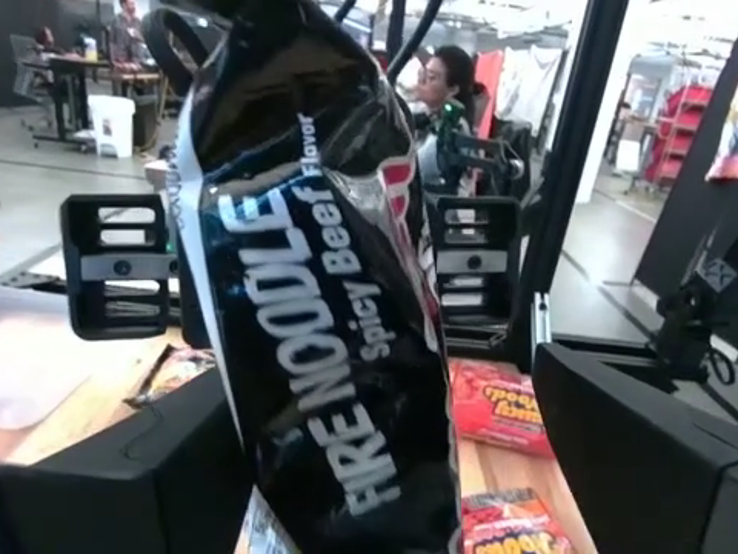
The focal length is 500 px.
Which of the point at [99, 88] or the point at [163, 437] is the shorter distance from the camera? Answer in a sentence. Comparing the point at [99, 88] and the point at [163, 437], the smaller distance from the camera belongs to the point at [163, 437].
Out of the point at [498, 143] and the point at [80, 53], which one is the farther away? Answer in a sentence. Of the point at [498, 143] and the point at [80, 53], the more distant from the viewpoint is the point at [80, 53].
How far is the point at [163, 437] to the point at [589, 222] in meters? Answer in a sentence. Measured in 3D, the distance from the point at [163, 437] to the point at [589, 222] is 5.18m.
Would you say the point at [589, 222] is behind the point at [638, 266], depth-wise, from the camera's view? Yes
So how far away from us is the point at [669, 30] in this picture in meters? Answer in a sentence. The point at [669, 30] appears at a camera distance of 4.61m.
